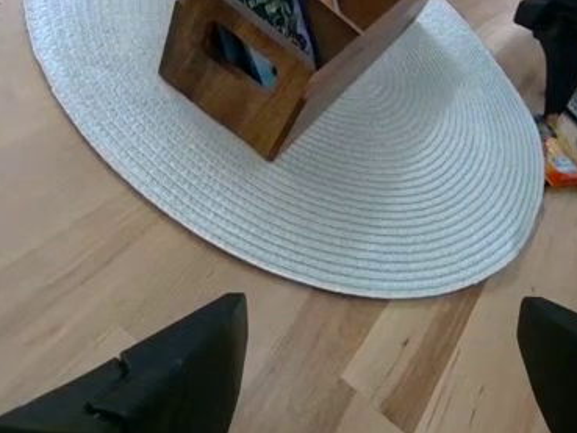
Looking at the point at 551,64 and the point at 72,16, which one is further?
the point at 551,64

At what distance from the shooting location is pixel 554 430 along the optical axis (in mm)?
87

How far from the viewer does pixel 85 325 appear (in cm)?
20.8

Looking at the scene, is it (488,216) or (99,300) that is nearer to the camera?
(99,300)

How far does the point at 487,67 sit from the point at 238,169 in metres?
0.29

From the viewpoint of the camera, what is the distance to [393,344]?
25.3cm

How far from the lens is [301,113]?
10.76 inches

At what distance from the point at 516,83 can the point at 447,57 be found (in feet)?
0.27

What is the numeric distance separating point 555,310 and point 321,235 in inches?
7.28

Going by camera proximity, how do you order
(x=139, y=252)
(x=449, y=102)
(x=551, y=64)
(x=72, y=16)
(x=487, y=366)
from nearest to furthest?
(x=139, y=252), (x=487, y=366), (x=72, y=16), (x=449, y=102), (x=551, y=64)

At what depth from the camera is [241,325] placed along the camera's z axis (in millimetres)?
105

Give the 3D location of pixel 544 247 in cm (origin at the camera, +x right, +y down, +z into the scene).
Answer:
(18.3, 2.2, 34.1)

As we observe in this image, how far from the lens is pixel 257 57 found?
0.26m

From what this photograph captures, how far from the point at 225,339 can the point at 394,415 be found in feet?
0.56

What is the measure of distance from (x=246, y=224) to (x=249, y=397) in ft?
0.28

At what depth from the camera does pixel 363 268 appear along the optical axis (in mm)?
271

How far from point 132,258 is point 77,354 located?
4.6 cm

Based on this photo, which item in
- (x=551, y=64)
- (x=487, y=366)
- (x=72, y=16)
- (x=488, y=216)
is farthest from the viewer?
(x=551, y=64)

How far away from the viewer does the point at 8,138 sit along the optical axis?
0.24 m

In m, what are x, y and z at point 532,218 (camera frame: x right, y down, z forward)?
(0.178, 0.001, 0.352)

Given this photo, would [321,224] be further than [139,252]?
Yes

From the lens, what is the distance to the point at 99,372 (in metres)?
0.07

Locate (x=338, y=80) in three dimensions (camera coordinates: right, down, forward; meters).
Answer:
(0.030, -0.080, 0.298)
